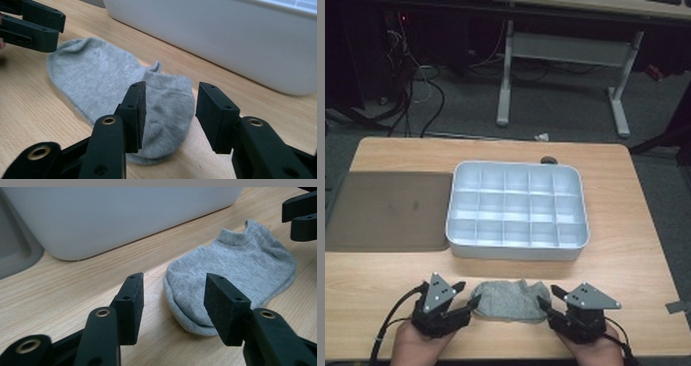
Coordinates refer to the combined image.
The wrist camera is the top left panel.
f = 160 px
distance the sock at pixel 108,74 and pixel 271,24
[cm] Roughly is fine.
15 centimeters.
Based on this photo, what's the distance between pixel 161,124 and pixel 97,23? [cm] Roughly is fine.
21 centimeters.
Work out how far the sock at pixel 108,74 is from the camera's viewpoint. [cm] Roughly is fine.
17 centimeters.
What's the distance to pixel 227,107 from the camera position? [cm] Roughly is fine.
7 centimeters.
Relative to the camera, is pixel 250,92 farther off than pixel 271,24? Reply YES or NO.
YES.
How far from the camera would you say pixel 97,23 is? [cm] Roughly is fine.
25 centimeters.
